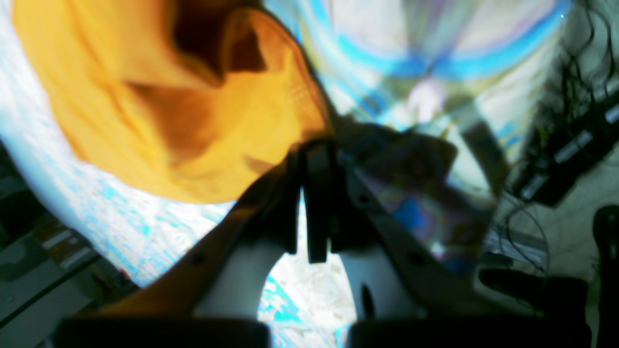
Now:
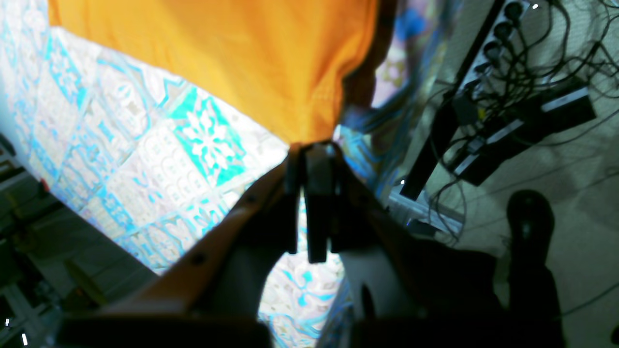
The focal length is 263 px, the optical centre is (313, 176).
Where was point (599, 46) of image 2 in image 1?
out of view
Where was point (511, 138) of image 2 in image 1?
[583, 155]
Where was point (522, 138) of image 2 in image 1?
[599, 152]
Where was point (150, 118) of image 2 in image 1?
hidden
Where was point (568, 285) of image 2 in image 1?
out of view
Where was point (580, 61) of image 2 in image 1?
out of view
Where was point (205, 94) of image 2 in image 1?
hidden
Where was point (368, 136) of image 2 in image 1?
hidden
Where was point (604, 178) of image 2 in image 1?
out of view
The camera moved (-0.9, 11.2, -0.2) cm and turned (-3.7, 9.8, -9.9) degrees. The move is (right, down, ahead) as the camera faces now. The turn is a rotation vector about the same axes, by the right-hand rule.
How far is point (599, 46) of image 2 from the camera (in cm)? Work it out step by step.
Same point in image 1: out of view, so can't triangulate
Depth ≈ 59.3 cm
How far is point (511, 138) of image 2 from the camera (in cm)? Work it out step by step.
Same point in image 1: (583, 155)
Lens distortion: small
Without the rotation = (583, 155) rotated by (3.7, -9.8, 9.9) degrees = (505, 179)
Parallax in y = 179 − 138 = 41 px
Pixels from centre = 179 − 176 = 3 px
Depth = (focal length × move down − pixels from centre × move ahead) / parallax = (263 × 11.2 − 3 × (-0.2)) / 41 = (2945.6 − (-0.6)) / 41 = 2946.2 / 41 = 71.9 cm
